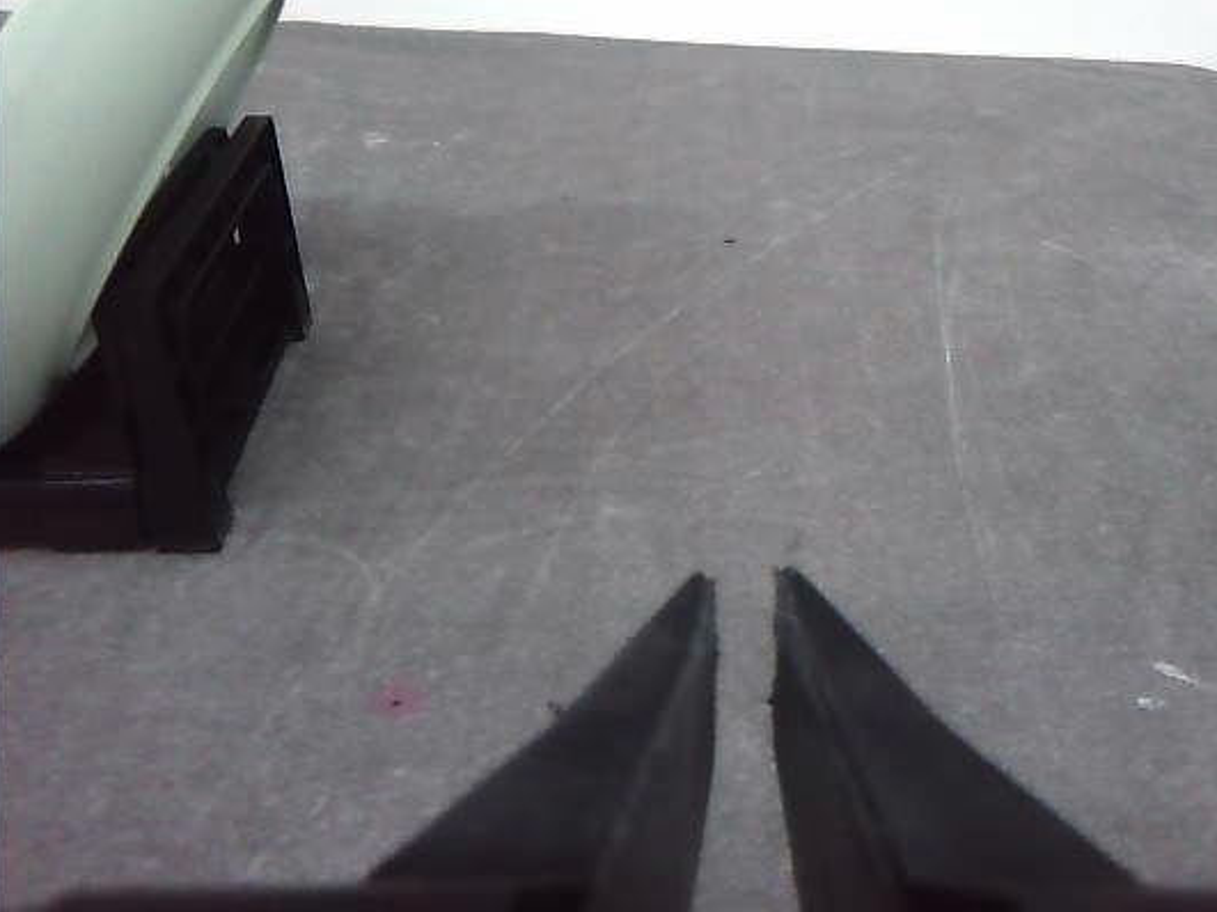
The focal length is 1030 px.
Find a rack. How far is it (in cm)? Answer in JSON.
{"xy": [186, 340], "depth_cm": 26.1}
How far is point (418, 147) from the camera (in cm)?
51.4
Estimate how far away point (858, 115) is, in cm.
59.9
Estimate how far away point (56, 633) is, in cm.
25.4
